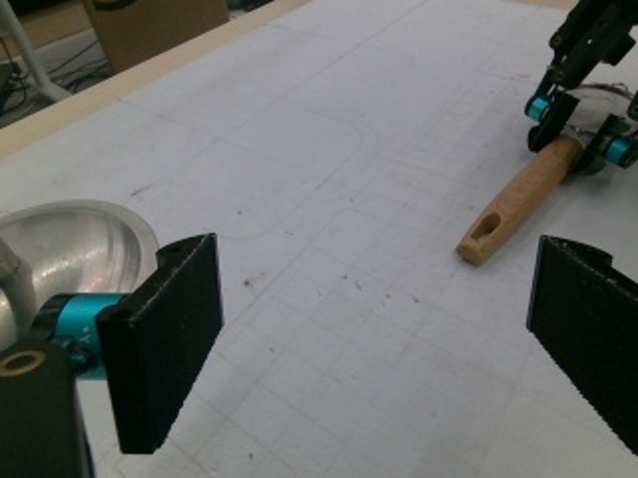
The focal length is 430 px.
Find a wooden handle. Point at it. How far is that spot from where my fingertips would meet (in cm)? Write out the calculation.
Where the fingertips would meet: pixel (370, 267), depth ≈ 11.4 cm
Wooden handle: pixel (537, 180), depth ≈ 25.7 cm
Ahead = object depth - fingertip depth = 25.7 - 11.4 = 14.3 cm
Right of the fingertips ≈ 11.2 cm
Down from the fingertips ≈ -4.3 cm
Total distance = sqrt(ahead^2 + right^2 + down^2) = sqrt(14.3^2 + 11.2^2 + (-4.3)^2) = 18.7 cm
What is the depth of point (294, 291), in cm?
22.9
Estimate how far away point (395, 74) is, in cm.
40.4
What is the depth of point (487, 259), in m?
0.24
